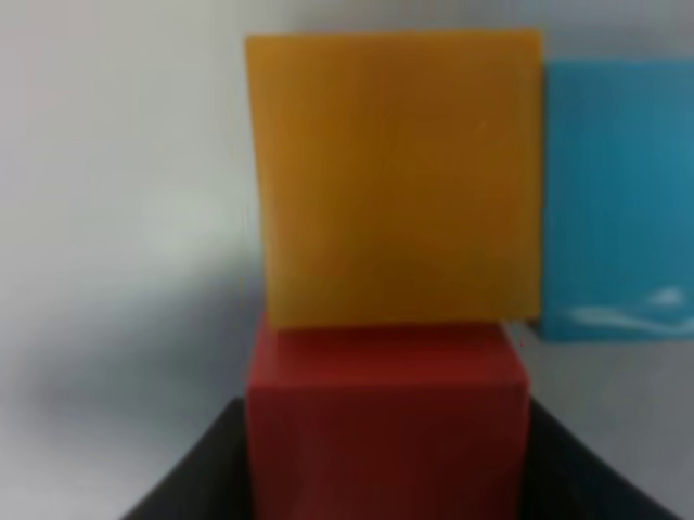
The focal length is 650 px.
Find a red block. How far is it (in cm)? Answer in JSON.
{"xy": [389, 416], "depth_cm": 9.9}
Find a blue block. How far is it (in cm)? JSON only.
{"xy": [618, 195], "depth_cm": 9.7}
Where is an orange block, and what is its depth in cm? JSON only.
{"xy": [396, 174], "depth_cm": 9.5}
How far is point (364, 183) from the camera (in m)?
0.10
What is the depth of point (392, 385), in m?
0.10
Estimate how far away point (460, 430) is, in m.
0.10
